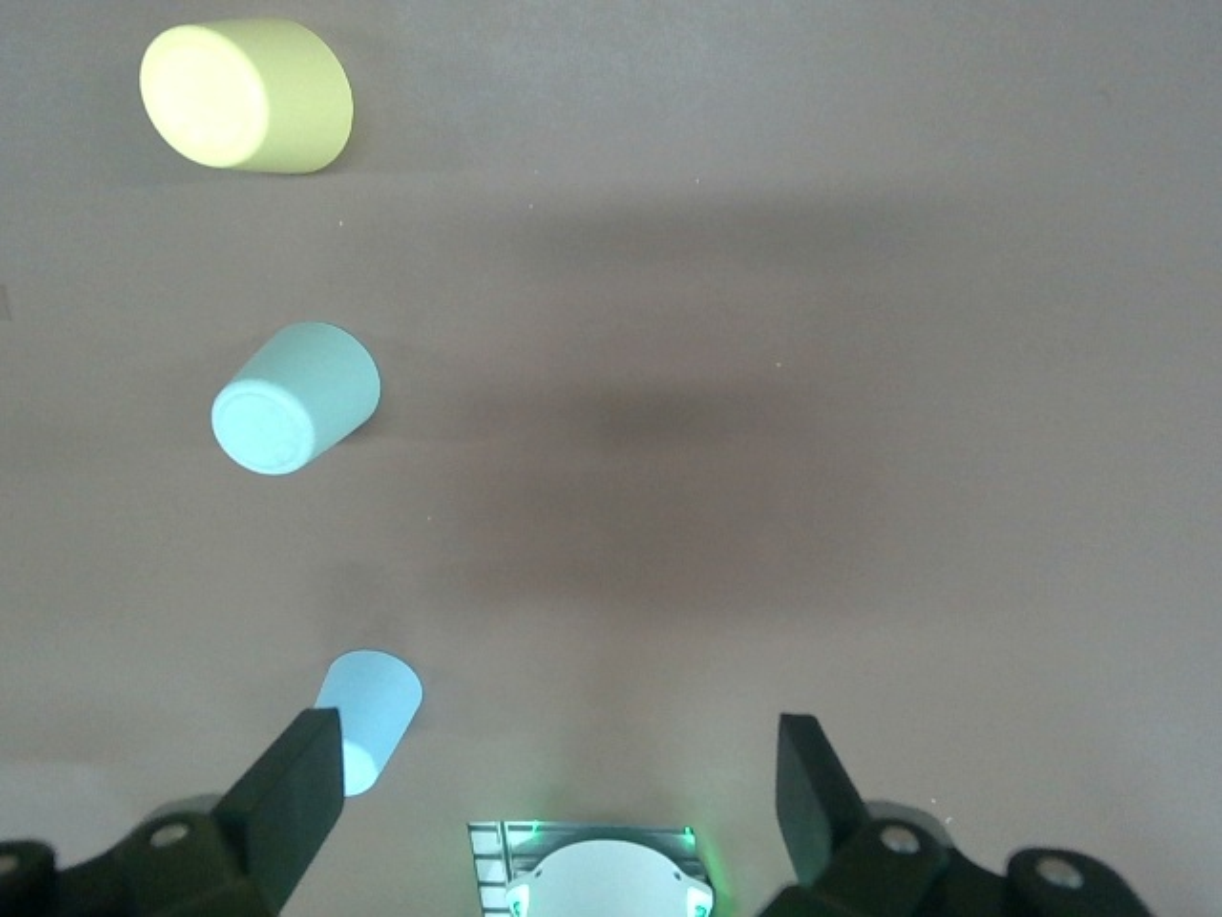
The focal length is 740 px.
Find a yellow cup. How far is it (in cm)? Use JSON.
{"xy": [243, 94], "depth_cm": 32.3}
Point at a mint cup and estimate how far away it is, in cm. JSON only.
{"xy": [308, 390], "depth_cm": 40.0}
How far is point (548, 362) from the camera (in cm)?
45.8
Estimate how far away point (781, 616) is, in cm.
53.6
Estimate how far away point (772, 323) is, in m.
0.441
